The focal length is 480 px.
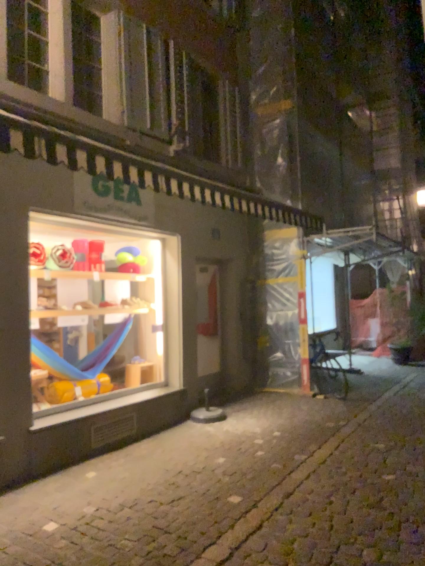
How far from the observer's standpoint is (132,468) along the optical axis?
438 centimetres

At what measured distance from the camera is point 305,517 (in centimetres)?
342

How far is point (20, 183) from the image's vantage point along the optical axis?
14.3ft

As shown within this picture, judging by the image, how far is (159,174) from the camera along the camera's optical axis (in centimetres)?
401

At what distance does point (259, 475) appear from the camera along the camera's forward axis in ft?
13.7

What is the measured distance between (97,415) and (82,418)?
186 millimetres

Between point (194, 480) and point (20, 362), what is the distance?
185 cm

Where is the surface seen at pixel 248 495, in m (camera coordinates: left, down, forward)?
(-0.29, 1.74, 3.80)

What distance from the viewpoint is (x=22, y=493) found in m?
3.88

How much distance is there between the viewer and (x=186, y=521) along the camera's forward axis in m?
3.38

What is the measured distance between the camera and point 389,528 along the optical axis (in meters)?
3.22

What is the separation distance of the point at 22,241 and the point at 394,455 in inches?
157

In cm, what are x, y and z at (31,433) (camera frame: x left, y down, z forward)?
(161, 139, 424)

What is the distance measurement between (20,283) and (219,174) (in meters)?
2.15

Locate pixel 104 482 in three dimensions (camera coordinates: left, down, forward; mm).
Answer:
(921, 1760, 4082)

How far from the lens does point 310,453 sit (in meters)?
4.67
